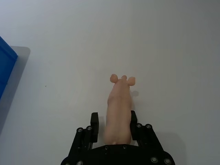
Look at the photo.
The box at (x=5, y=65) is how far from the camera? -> The depth is 213 mm.
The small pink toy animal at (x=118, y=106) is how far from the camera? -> The depth is 155 mm.
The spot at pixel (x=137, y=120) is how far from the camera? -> The depth is 184 mm.
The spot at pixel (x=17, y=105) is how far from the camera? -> The depth is 202 mm.
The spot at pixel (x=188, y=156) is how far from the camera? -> The depth is 162 mm.
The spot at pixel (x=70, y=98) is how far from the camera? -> The depth is 204 mm.
